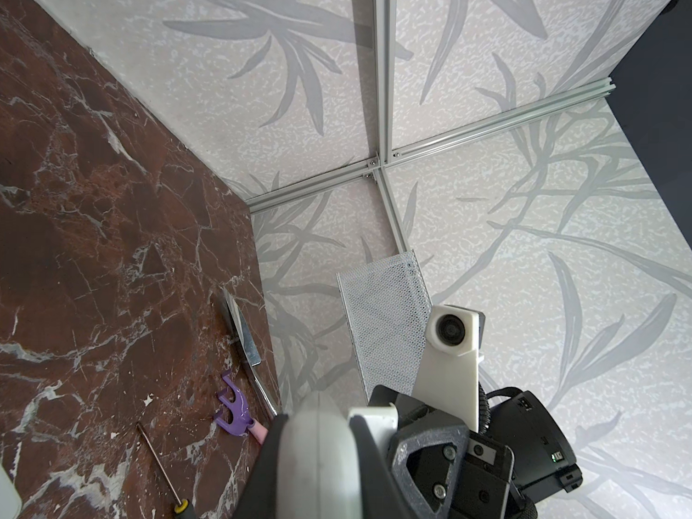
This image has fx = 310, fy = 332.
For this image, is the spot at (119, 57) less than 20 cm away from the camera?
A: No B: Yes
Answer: A
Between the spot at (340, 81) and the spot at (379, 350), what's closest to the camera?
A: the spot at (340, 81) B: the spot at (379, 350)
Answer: A
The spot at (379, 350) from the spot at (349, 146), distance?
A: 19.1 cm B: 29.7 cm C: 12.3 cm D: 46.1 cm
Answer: D
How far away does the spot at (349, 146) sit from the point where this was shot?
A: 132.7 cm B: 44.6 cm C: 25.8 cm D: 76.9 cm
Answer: D
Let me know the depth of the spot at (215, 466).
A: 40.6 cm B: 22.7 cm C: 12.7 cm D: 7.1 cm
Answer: A
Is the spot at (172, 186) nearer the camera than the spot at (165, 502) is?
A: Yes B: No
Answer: B
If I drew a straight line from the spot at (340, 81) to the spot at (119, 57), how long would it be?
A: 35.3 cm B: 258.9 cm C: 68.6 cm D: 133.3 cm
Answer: A
